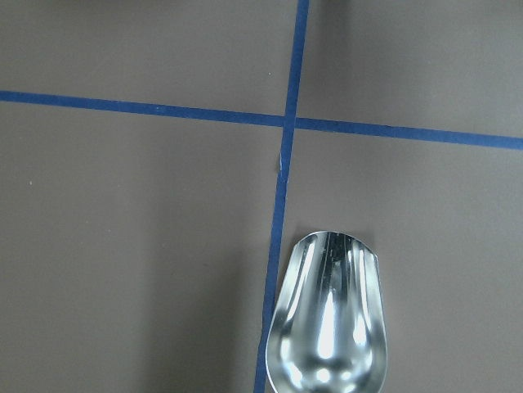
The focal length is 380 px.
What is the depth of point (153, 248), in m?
0.35
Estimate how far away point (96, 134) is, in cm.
35.7
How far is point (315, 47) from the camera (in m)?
0.34
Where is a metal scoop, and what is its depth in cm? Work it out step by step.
Pixel: (325, 343)
Opposite edges: (274, 312), (382, 312)
Span in the image = 382 - 274 = 108 px
True span ≈ 9.2 cm
Depth = focal length × true span / span in the image = 380 × 9.2 / 108 = 32.4 cm
